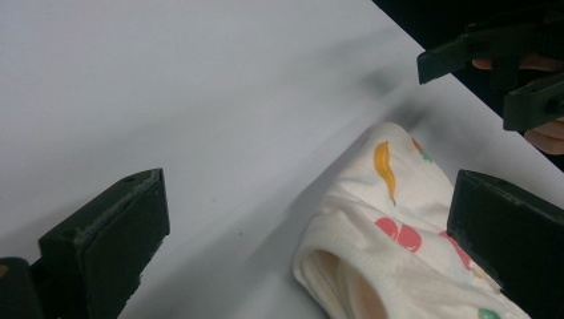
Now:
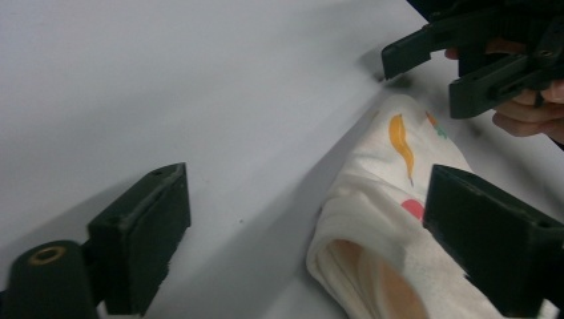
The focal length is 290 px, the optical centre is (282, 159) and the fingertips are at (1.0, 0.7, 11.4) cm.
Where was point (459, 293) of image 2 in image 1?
[418, 296]
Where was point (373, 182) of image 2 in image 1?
[351, 203]
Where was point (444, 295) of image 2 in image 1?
[404, 298]
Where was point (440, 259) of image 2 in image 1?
[404, 268]
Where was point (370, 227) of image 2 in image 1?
[345, 241]
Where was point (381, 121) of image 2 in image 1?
[368, 148]
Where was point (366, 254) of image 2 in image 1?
[342, 263]
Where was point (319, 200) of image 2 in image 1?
[309, 217]
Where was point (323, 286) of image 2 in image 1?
[307, 289]
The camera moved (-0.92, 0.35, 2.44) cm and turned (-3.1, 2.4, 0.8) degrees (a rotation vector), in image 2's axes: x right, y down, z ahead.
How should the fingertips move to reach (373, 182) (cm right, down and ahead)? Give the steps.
Match in image 1: (351, 203)
Lens distortion: small
Corrected for the turn = (351, 203) rotated by (3.1, -2.4, -0.8) degrees = (338, 186)
Shift in x = 338 - 373 = -35 px
Pixels from centre = 338 - 282 = 56 px
Depth = (focal length * move right - pixels from centre * move ahead) / shift = (290 * (-0.92) - 56 * 2.44) / (-35) = (-266.8 - 136.64) / (-35) = -403.44 / (-35) = 11.5 cm
Right of the camera = (x - centre x) * depth / focal length = (373 - 282) * 11.5 / 290 = 3.6 cm
Down from the camera = (y - centre y) * depth / focal length = (182 - 159) * 11.5 / 290 = 0.9 cm
Offset = (right, down, depth) - fingertips = (3.6, 0.9, 11.5) - (1.0, 0.7, 11.4) = (2.6, 0.2, 0.1) cm
Is that point where the fingertips would close? maybe
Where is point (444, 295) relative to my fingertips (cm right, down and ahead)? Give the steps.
Match in image 1: (404, 298)
Lens distortion: small
Corrected for the turn = (404, 298) rotated by (3.1, -2.4, -0.8) degrees = (389, 276)
Shift in x = 389 - 444 = -55 px
Pixels from centre = 389 - 282 = 107 px
Depth = (focal length * move right - pixels from centre * move ahead) / shift = (290 * (-0.92) - 107 * 2.44) / (-55) = (-266.8 - 261.08) / (-55) = -527.88 / (-55) = 9.6 cm
Right of the camera: about 5.5 cm
Down from the camera: about 4.6 cm
Offset = (right, down, depth) - fingertips = (5.5, 4.6, 9.6) - (1.0, 0.7, 11.4) = (4.5, 3.9, -1.8) cm
Is that point where the fingertips would close? no
